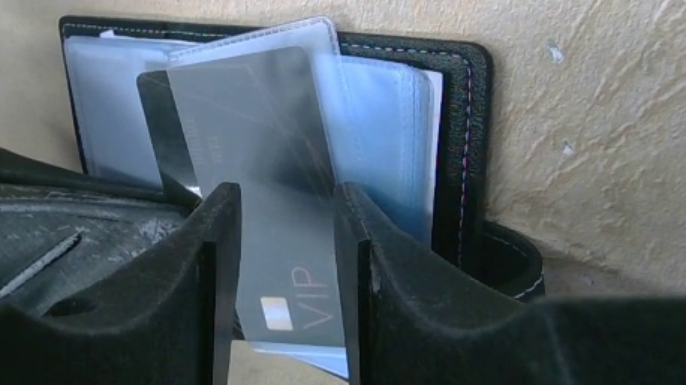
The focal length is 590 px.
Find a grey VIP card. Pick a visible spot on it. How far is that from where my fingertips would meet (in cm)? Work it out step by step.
Where the fingertips would meet: at (288, 194), depth ~ 15.0 cm
Grey VIP card: at (247, 108), depth ~ 15.5 cm
Forward = object depth - fingertip depth = 15.5 - 15.0 = 0.5 cm
Right of the fingertips ~ -1.1 cm
Down from the fingertips ~ -2.2 cm
Straight-line distance = sqrt(forward**2 + right**2 + down**2) = sqrt(0.5**2 + (-1.1)**2 + (-2.2)**2) = 2.5 cm
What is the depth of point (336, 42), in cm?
13.8
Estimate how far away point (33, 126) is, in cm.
26.0
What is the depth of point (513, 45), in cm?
11.7
